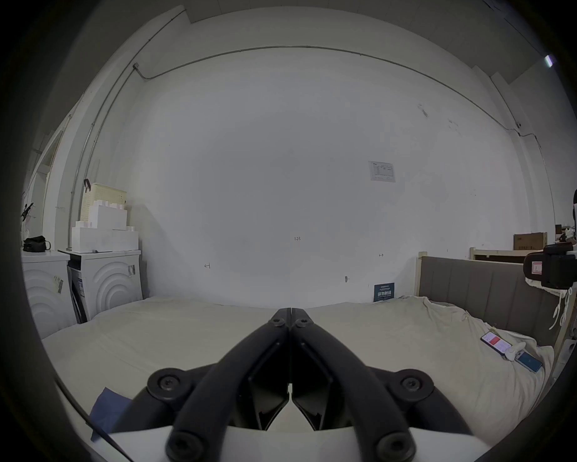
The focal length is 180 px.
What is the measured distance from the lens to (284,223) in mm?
1196

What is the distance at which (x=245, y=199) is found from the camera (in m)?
1.211

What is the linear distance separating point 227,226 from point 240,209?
14.9 centimetres

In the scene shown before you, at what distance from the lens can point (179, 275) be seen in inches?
46.45

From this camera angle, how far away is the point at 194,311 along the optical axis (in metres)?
0.905

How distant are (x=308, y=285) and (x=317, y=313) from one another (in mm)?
226

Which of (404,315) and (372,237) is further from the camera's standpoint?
(372,237)

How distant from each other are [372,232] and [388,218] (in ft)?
0.586

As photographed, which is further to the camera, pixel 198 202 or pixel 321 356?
pixel 198 202

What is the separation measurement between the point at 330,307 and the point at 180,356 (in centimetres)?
92.2

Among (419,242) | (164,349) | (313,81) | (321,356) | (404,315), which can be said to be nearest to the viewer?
(321,356)

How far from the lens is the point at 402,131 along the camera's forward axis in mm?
1229

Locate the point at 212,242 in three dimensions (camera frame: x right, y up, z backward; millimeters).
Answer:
(-542, -84, -1194)

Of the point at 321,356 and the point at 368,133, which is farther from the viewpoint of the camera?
the point at 368,133

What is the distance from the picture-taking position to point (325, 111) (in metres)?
1.253

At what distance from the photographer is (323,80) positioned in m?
1.285

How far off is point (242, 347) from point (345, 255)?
118.9 cm

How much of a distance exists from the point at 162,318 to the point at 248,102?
1719mm

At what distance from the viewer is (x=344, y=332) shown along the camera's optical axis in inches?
28.24

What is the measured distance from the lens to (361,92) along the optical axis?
1270mm

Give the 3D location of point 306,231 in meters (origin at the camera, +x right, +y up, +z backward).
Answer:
(0.121, 0.000, -1.191)

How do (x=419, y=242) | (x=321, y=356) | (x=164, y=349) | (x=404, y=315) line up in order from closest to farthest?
(x=321, y=356), (x=164, y=349), (x=404, y=315), (x=419, y=242)

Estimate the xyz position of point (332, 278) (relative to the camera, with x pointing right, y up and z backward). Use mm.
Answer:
(303, -324, -1164)
